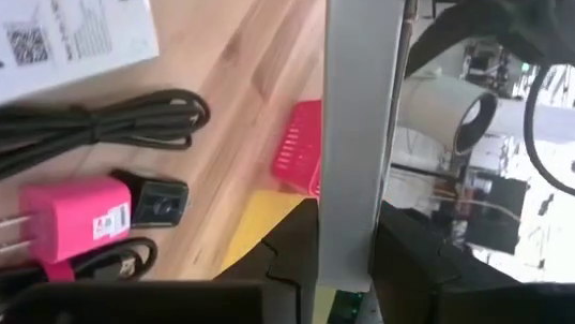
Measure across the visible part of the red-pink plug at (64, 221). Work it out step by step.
Actual size ≈ 3.7 cm
Edge pixels: (59, 184), (69, 258)
Size in the image = √((69 - 59)² + (258 - 184)²) = 75 px
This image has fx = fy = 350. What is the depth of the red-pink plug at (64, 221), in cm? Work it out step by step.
Depth = focal length × actual size / size in the image = 350 × 3.7 / 75 = 17.3 cm
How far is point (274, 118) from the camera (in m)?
0.367
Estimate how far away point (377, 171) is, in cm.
8.2
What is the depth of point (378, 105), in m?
0.076
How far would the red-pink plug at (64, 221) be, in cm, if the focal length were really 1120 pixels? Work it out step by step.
Depth = focal length × actual size / size in the image = 1120 × 3.7 / 75 = 55.3 cm
